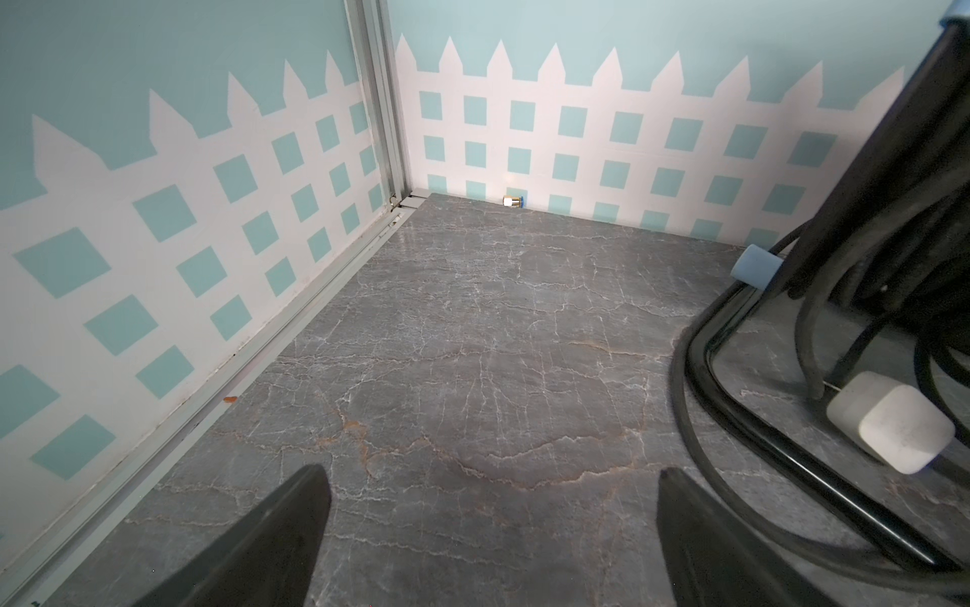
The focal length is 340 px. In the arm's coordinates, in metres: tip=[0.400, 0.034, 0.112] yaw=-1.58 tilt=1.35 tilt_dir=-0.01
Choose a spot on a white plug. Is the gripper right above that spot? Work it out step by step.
White plug: pixel (880, 409)
Where the gripper would land: (484, 586)
Offset right in the image ≈ 0.217 m
Offset up in the image ≈ 0.064 m
Image right, in the arm's axes = (cos(yaw), sin(yaw)) = (cos(-1.58), sin(-1.58)) = (-0.009, -1.000)
Image up, in the arm's axes = (-sin(yaw), cos(yaw)) = (1.000, -0.009)
Move = offset right × image right + offset up × image up = 0.217 × (-0.009, -1.000) + 0.064 × (1.000, -0.009) = (0.062, -0.218) m
Target = tip + move = (0.400, 0.034) + (0.062, -0.218) = (0.462, -0.184) m
Distance to move = √(0.062² + (-0.218)²) = 0.227 m
Lined up (within 0.02 m)? 0.227 ≥ 0.02, so no
